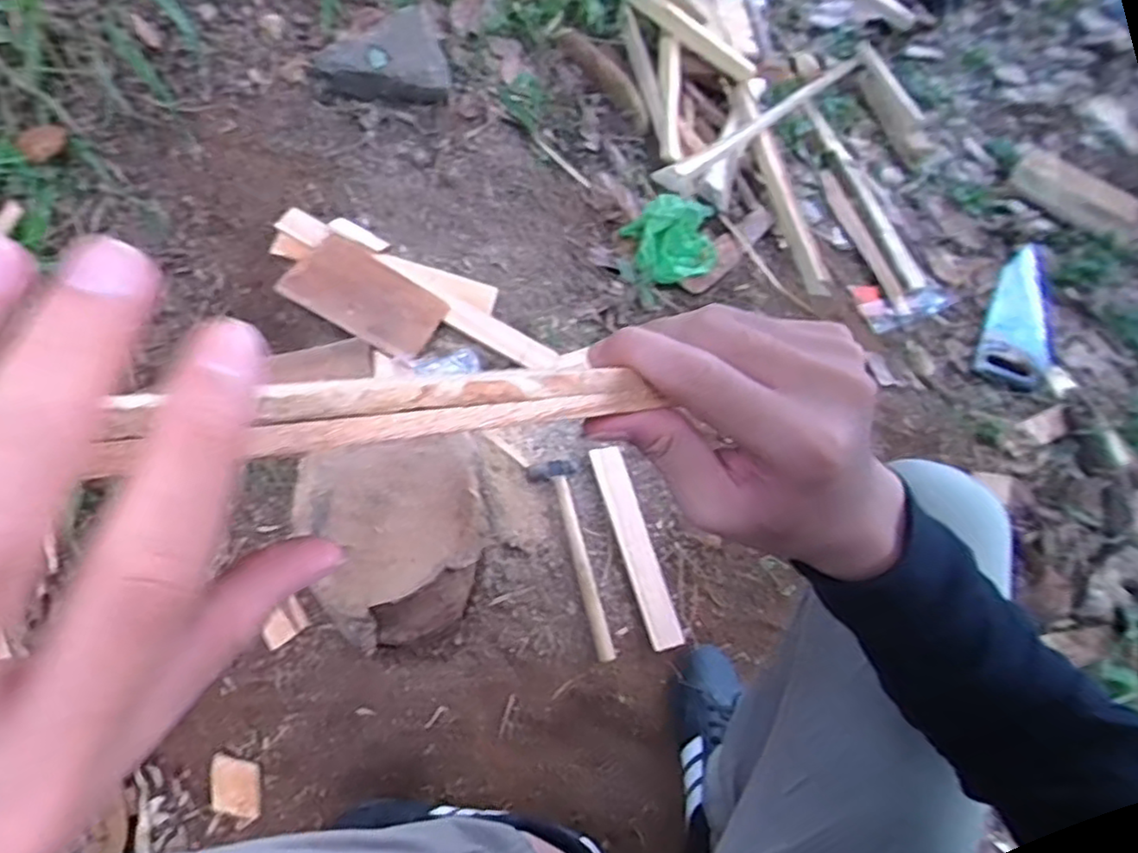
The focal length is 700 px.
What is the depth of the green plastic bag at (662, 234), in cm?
117.9
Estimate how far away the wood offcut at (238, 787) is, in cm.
74.4
